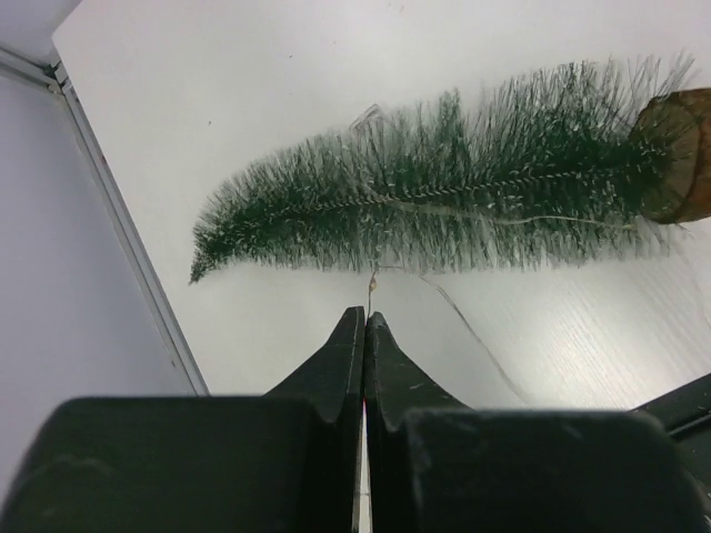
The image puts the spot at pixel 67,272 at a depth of forty-seven centimetres.
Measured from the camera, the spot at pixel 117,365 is forty-six centimetres away.
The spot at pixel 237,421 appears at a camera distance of three centimetres.
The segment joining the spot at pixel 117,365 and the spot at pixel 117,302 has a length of eight centimetres.
